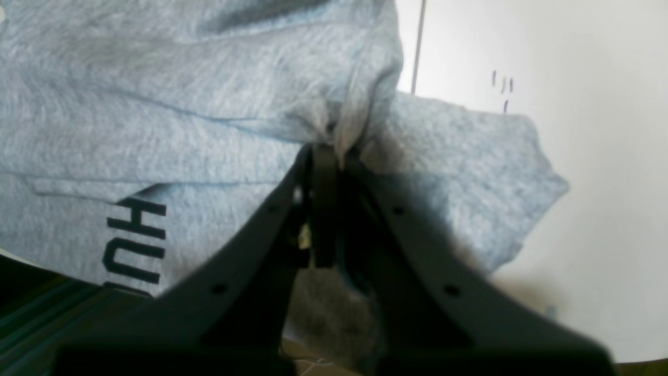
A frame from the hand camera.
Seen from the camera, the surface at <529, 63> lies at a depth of 107 mm.
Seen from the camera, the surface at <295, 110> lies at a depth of 115 mm.
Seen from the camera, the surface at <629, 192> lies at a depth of 115 mm.
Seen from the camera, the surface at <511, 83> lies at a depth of 110 mm.
